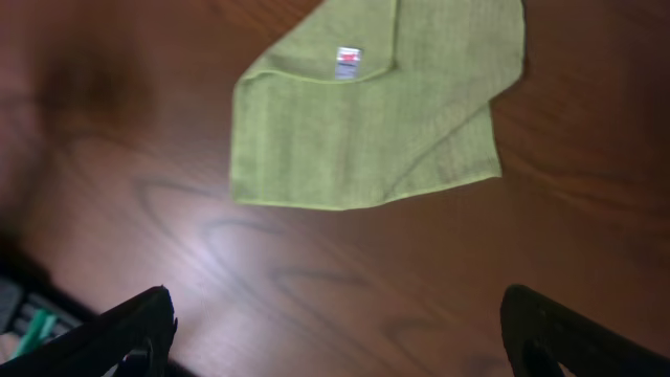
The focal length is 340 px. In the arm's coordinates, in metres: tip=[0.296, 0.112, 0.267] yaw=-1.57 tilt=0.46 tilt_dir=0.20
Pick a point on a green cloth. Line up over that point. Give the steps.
Green cloth: at (369, 140)
Where the gripper would land: (358, 225)
Gap right in the picture ≈ 0.011 m
Gap up in the picture ≈ 0.092 m
Picture right, in the arm's axes = (cos(yaw), sin(yaw)) = (cos(-1.57), sin(-1.57)) = (0.001, -1.000)
Picture up, in the arm's axes = (-sin(yaw), cos(yaw)) = (1.000, 0.001)
Move = gap right * picture right + gap up * picture up = 0.011 * (0.001, -1.000) + 0.092 * (1.000, 0.001) = (0.092, -0.011) m
New position = tip + move = (0.296, 0.112) + (0.092, -0.011) = (0.388, 0.101) m
Distance to move = sqrt(0.092^2 + (-0.011)^2) = 0.093 m
Lined up before the move (within 0.02 m)? 0.093 >= 0.02, so no
